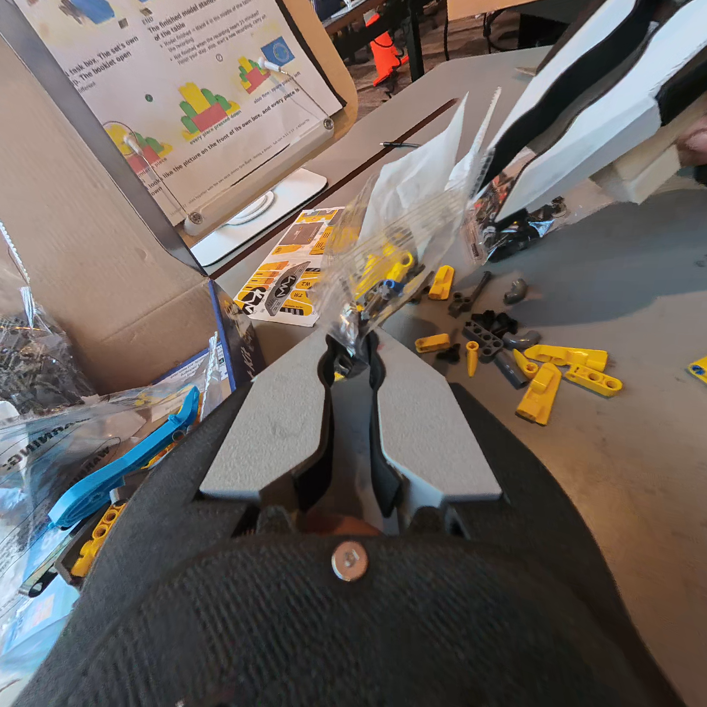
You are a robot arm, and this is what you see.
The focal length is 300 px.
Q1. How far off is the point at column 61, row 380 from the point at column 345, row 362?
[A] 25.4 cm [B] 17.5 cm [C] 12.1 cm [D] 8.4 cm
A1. A

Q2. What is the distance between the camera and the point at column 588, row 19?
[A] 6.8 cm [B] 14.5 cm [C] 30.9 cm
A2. B

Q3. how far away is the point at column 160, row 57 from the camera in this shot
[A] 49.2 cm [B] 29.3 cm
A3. B

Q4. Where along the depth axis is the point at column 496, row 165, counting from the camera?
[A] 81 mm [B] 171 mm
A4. B

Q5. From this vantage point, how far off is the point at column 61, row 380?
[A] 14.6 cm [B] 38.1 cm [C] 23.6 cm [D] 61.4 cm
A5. C

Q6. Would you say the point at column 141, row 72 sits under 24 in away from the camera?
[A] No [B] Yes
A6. B

